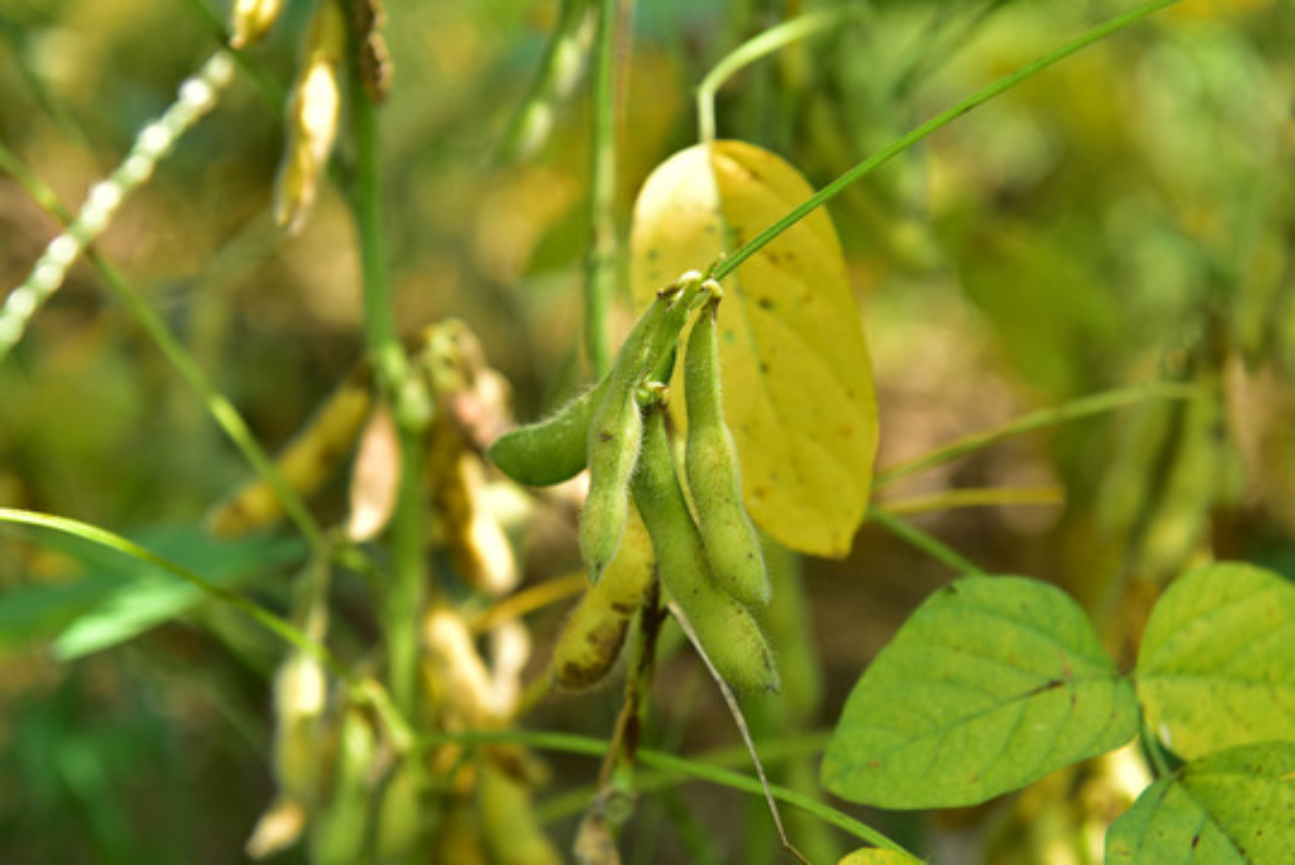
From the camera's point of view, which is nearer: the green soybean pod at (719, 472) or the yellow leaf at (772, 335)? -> The green soybean pod
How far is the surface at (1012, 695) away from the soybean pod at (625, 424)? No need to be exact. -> 8cm
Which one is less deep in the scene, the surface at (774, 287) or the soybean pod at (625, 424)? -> The soybean pod at (625, 424)
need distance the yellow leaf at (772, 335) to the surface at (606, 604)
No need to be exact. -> 6cm
